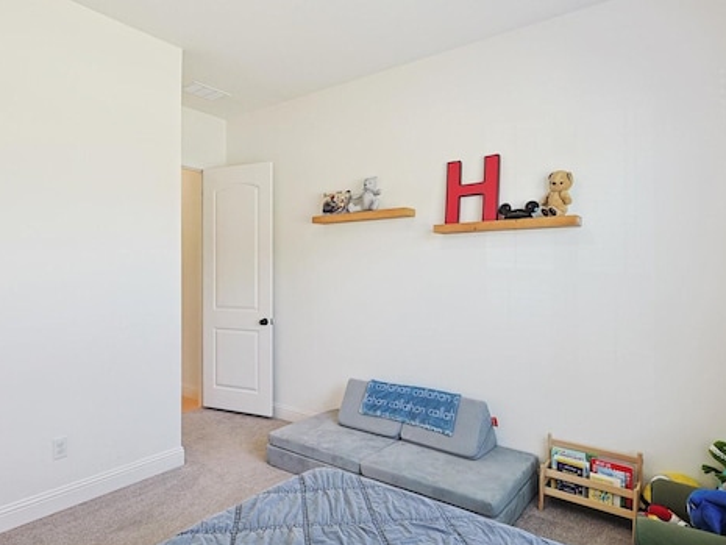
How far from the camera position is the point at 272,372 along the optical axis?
4176 millimetres

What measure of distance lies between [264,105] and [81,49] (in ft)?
6.00

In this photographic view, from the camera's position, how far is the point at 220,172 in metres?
4.41

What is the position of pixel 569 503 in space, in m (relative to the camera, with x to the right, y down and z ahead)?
(1.15, 1.30, 2.82)

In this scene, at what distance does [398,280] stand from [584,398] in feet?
4.54

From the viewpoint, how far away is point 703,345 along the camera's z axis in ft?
8.41

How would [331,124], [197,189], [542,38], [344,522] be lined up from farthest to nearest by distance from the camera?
1. [197,189]
2. [331,124]
3. [542,38]
4. [344,522]

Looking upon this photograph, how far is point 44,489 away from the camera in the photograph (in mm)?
2428

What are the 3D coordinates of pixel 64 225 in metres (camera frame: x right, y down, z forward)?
(-1.65, -0.26, 2.54)

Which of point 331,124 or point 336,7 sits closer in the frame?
point 336,7

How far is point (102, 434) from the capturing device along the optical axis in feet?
8.92

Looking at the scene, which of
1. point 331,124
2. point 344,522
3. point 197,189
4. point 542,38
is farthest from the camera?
point 197,189

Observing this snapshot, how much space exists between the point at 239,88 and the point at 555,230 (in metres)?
2.60

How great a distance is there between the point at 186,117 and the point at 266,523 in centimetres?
377

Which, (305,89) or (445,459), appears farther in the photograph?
(305,89)

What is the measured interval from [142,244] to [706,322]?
313 centimetres

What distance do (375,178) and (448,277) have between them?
3.05 ft

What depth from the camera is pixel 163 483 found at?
9.46ft

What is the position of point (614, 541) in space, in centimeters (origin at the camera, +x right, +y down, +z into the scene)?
(121, 131, 246)

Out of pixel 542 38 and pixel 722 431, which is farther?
pixel 542 38

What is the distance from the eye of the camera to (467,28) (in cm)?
306

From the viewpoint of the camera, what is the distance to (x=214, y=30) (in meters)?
2.92

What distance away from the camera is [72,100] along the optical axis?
8.45ft
